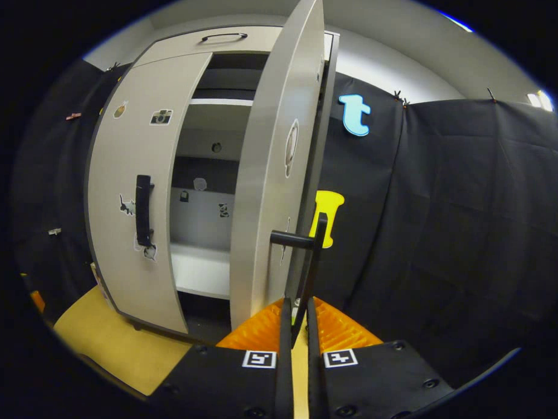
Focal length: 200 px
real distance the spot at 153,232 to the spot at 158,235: 0.012 metres
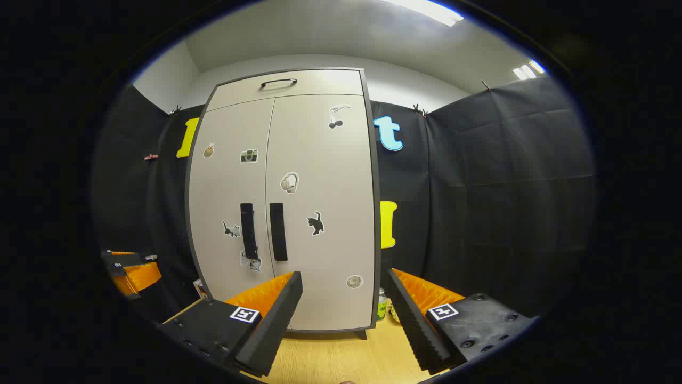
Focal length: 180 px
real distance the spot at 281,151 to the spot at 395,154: 0.926 metres
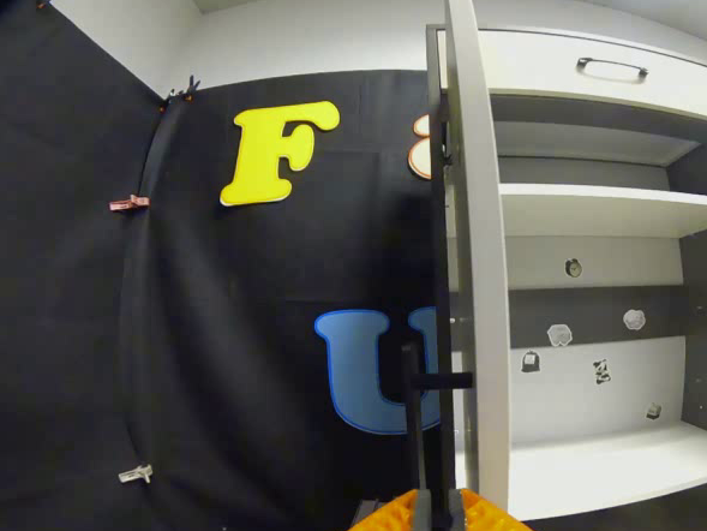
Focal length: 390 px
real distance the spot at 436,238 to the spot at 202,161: 0.795 metres
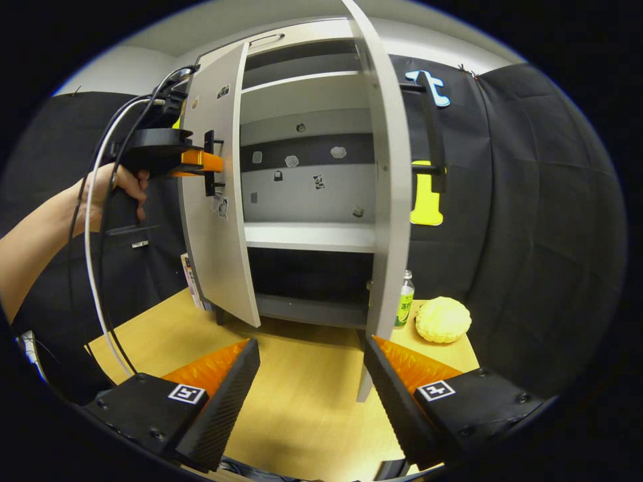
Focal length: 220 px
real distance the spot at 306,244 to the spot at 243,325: 0.405 metres
